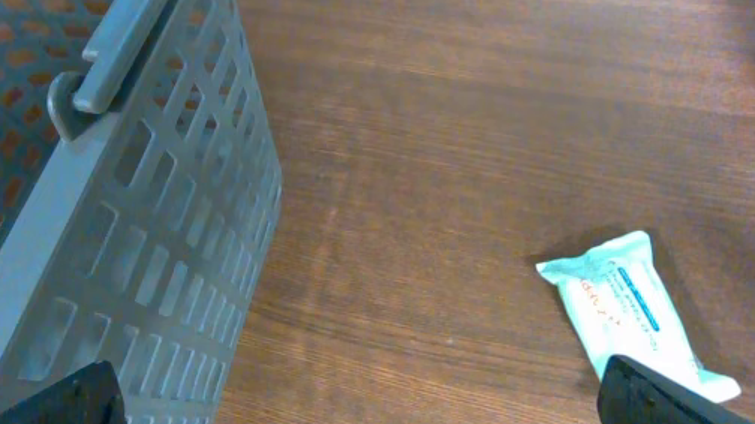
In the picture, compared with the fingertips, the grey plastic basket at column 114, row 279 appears higher.
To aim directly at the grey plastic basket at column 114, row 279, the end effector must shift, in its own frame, down.
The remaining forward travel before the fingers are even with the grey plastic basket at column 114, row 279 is 0.088 m.
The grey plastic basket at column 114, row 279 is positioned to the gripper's left.
